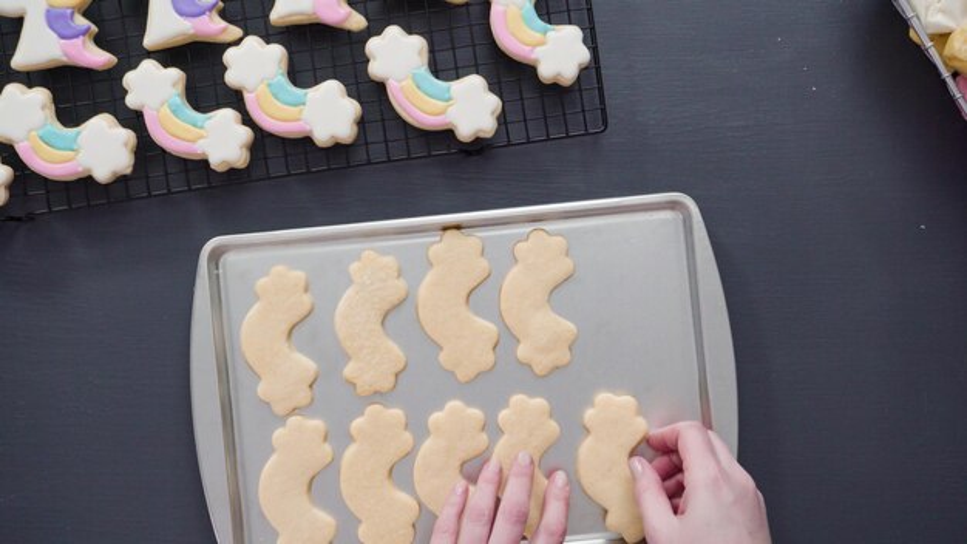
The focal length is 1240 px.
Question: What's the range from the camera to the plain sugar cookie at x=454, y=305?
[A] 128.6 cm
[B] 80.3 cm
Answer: [B]

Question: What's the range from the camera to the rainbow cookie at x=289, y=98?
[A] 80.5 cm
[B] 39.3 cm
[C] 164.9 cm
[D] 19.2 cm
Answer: [A]

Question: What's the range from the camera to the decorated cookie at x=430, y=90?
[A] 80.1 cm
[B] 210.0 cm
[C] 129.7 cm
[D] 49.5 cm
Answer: [A]

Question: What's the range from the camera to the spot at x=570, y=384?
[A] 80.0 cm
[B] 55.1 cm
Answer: [A]

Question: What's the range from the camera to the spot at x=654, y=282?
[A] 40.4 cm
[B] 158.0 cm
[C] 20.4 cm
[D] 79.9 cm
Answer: [D]

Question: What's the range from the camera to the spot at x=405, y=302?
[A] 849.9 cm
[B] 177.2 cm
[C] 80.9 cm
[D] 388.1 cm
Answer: [C]

